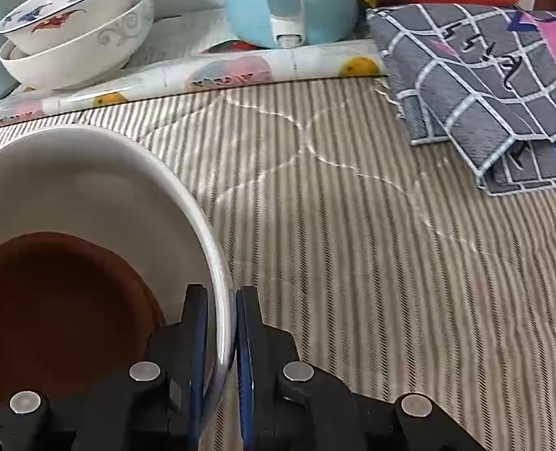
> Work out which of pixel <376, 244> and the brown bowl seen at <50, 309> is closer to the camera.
brown bowl seen at <50, 309>
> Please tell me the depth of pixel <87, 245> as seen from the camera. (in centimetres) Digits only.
11.2
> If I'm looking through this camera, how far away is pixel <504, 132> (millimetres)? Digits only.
217
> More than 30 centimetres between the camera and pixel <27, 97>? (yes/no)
yes
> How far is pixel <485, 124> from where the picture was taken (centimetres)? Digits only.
22.6
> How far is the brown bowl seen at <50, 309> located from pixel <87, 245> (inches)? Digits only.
1.1
